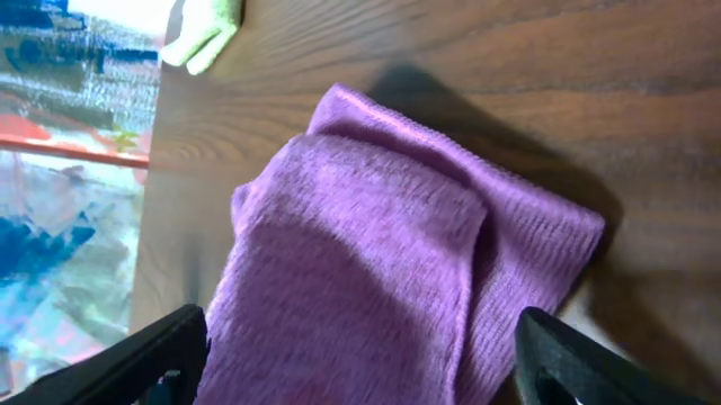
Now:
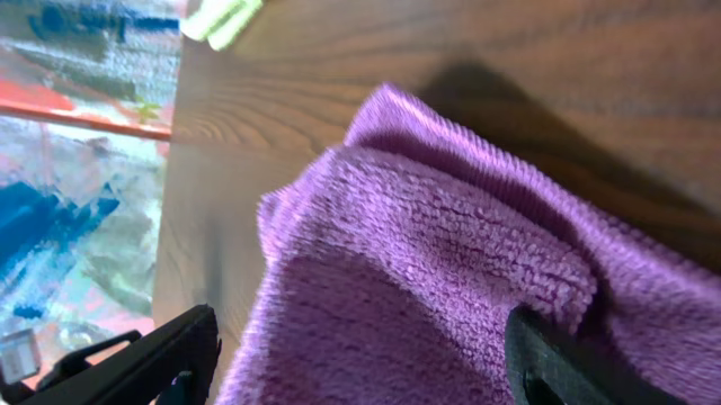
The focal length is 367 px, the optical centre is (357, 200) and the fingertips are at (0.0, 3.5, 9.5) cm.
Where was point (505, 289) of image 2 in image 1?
[420, 224]
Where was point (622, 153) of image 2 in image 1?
[507, 122]
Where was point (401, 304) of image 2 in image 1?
[347, 257]
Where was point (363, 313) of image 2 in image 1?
[316, 266]
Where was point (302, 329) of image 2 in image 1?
[264, 280]
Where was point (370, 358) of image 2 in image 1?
[325, 300]
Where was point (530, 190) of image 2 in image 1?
[441, 152]
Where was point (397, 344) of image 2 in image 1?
[347, 288]
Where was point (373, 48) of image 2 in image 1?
[330, 61]
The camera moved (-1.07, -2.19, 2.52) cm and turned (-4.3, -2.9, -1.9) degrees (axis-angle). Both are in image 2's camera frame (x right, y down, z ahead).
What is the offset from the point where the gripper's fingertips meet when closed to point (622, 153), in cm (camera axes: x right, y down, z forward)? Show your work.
Same point in image 1: (507, 122)
Lens distortion: small
Corrected for the turn = (507, 122) rotated by (4.3, 2.9, 1.9) degrees = (535, 96)
Disparity in x = 535 - 622 = -87 px
Pixels from centre = 535 - 357 = 178 px
Depth = (focal length · move right - pixels from centre · move ahead) / disparity = (367 · (-1.07) - 178 · 2.52) / (-87) = (-392.69 - 448.56) / (-87) = -841.25 / (-87) = 9.7 cm
Right of the camera = (x - centre x) · depth / focal length = (622 - 357) · 9.7 / 367 = 7.0 cm
Down from the camera = (y - centre y) · depth / focal length = (153 - 200) · 9.7 / 367 = -1.2 cm
From the fingertips = (right, down, depth) - fingertips = (7.0, -1.2, 9.7) - (0.0, 3.5, 9.5) = (7.0, -4.7, 0.2) cm
Between the fingers? no
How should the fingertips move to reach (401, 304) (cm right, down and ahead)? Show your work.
Same point in image 1: (347, 257)
Lens distortion: small
Corrected for the turn = (347, 257) rotated by (4.3, 2.9, 1.9) degrees = (364, 229)
Disparity in y = 229 - 304 = -75 px
Pixels from centre = 229 - 200 = 29 px
Depth = (focal length · move down - pixels from centre · move ahead) / disparity = (367 · (-2.19) - 29 · 2.52) / (-75) = (-803.73 - 73.08) / (-75) = -876.81 / (-75) = 11.7 cm
Right of the camera = (x - centre x) · depth / focal length = (401 - 357) · 11.7 / 367 = 1.4 cm
Down from the camera = (y - centre y) · depth / focal length = (304 - 200) · 11.7 / 367 = 3.3 cm
From the fingertips = (right, down, depth) - fingertips = (1.4, 3.3, 11.7) - (0.0, 3.5, 9.5) = (1.4, -0.2, 2.2) cm
Between the fingers? no
